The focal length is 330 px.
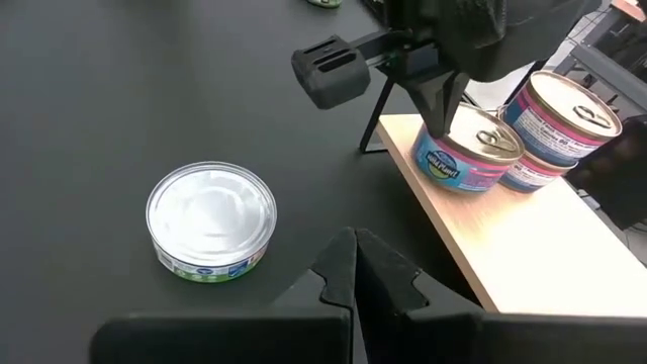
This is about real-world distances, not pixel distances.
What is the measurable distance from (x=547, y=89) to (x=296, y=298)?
331 millimetres

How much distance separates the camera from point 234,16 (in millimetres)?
459

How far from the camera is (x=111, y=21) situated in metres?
0.374

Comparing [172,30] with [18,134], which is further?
[172,30]

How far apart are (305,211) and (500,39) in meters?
0.193

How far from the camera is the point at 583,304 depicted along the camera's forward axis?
0.843 feet

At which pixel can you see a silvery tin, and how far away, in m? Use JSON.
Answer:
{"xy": [213, 216], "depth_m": 0.222}

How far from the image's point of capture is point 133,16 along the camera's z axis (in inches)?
15.43

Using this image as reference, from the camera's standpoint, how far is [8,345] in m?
0.176

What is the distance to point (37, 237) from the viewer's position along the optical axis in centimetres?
21.3

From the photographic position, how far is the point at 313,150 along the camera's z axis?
0.339 m

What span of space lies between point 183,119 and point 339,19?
0.358 m

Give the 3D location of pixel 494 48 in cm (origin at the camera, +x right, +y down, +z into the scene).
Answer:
(7.9, -6.3, 15.4)

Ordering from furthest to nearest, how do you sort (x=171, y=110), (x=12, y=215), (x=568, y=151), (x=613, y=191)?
(x=613, y=191) > (x=171, y=110) > (x=568, y=151) > (x=12, y=215)

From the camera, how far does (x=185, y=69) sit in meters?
0.360

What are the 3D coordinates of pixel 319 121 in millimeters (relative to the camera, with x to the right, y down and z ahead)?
(-9, -68, 370)

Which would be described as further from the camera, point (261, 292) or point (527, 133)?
point (527, 133)

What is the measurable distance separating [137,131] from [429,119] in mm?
247
